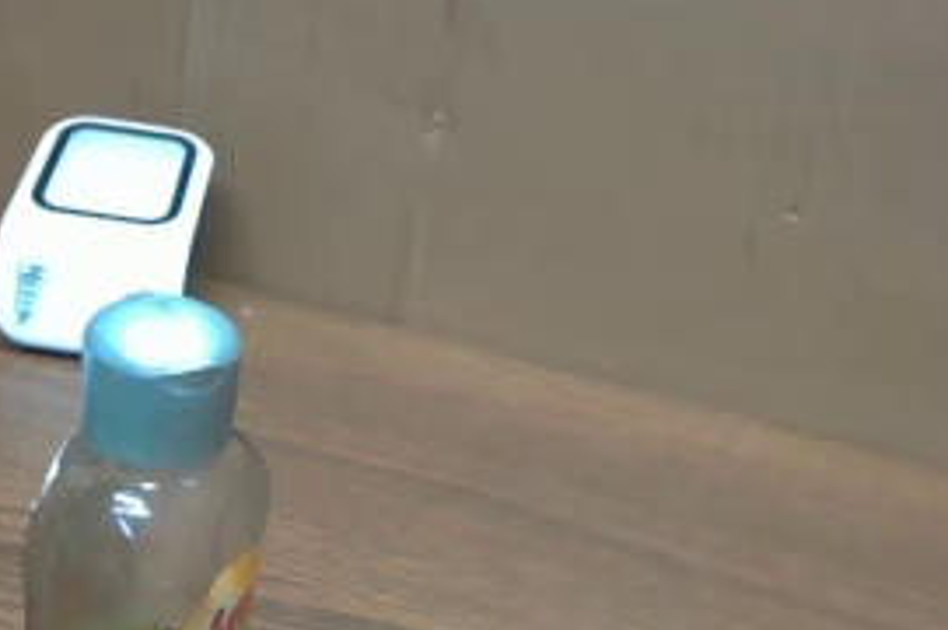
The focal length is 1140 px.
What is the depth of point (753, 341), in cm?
61.1
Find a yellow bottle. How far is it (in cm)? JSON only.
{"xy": [159, 488], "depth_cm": 22.3}
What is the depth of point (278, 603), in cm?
41.2
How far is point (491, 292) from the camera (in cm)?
64.2
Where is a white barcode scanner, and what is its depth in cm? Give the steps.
Pixel: (110, 194)
Edges: (3, 213), (187, 259)
Apparent span = sqrt((187 - 3)^2 + (259 - 213)^2) = 190 px
Real span: about 9.0 cm
Distance from the camera = focal length * real span / apparent span = 1140 * 9.0 / 190 = 54.0 cm
